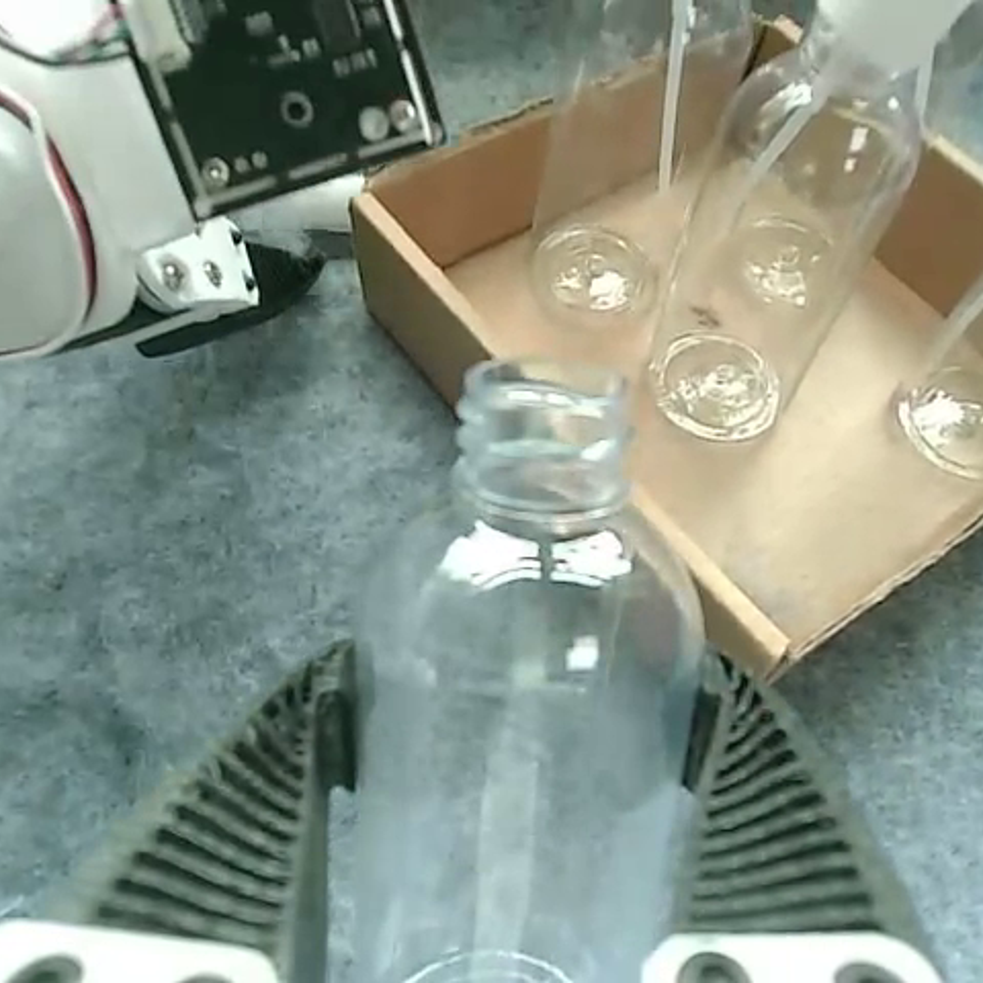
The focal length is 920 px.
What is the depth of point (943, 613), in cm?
23.6
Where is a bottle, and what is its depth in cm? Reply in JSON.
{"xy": [529, 633], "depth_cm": 11.1}
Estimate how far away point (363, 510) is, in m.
0.23
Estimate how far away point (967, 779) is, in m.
0.21
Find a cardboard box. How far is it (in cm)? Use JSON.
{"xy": [799, 527], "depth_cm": 24.1}
